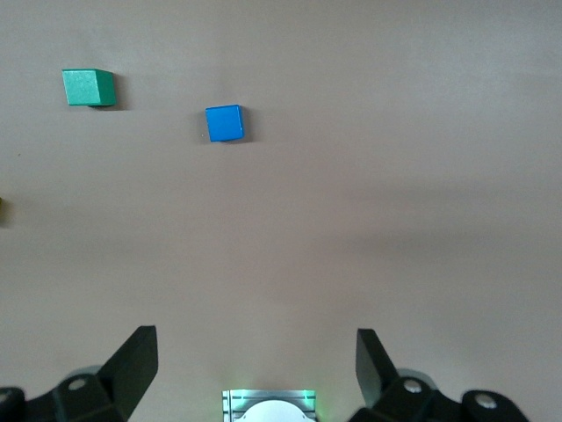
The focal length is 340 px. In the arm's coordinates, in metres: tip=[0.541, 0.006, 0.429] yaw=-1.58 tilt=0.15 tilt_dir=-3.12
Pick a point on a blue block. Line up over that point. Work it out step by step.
Blue block: at (225, 122)
Spot straight below the gripper: (272, 181)
Gap right in the picture ≈ -0.068 m
Gap up in the picture ≈ 0.099 m
Picture right, in the arm's axes = (cos(yaw), sin(yaw)) = (cos(-1.58), sin(-1.58)) = (-0.009, -1.000)
Picture up, in the arm's axes = (-sin(yaw), cos(yaw)) = (1.000, -0.009)
Move = gap right × picture right + gap up × picture up = -0.068 × (-0.009, -1.000) + 0.099 × (1.000, -0.009) = (0.100, 0.067) m
New position = tip + move = (0.541, 0.006) + (0.100, 0.067) = (0.641, 0.073) m
Distance to move = √(0.100² + 0.067²) = 0.120 m
Lined up to begin with (within 0.02 m)? 0.120 ≥ 0.02, so no
